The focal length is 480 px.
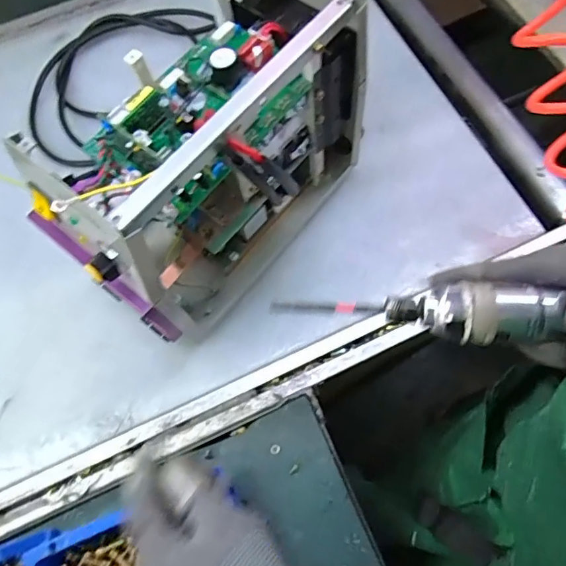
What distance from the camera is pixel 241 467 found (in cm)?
47.0

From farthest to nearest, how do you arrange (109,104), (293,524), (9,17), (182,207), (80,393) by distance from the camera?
(9,17), (109,104), (80,393), (293,524), (182,207)

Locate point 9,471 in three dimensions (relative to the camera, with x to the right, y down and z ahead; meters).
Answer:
(-0.272, 0.187, 0.506)

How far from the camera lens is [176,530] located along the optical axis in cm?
30.6

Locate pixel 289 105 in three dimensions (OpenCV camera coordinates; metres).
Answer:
(0.006, -0.156, 0.412)

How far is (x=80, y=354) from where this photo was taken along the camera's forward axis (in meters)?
0.54

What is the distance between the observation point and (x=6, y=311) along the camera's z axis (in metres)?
0.57

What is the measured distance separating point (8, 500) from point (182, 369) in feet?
0.67

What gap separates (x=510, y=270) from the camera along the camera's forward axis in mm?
328

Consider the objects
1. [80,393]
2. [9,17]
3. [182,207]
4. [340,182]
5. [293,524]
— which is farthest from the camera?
[9,17]

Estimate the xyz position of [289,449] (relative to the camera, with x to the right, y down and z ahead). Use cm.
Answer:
(0.7, 15.9, 47.1)

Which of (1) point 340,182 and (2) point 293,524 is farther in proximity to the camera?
(1) point 340,182

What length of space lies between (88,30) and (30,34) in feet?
0.30

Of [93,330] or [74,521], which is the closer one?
[74,521]

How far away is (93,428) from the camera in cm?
51.3

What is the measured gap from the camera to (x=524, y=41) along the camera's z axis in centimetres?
39.4

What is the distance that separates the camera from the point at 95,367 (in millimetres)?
531

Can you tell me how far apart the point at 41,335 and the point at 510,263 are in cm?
48.5

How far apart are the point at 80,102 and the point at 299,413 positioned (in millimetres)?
517

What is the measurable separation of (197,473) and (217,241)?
0.22m

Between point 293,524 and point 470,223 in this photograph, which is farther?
point 470,223

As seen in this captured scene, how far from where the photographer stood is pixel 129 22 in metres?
0.70

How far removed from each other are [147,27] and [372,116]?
35.9cm
